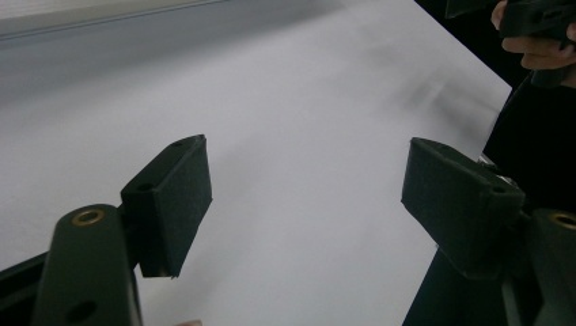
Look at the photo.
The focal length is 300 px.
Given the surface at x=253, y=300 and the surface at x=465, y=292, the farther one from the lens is the surface at x=465, y=292.
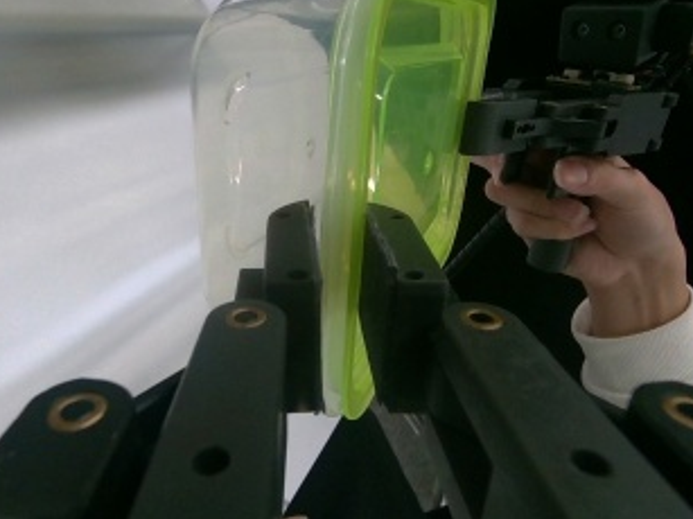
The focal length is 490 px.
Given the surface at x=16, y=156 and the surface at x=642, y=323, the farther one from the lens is the surface at x=642, y=323.
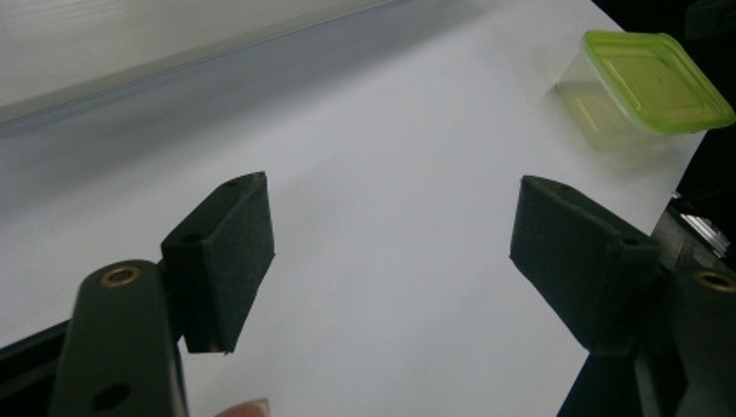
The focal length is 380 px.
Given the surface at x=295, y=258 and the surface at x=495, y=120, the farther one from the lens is the surface at x=495, y=120.
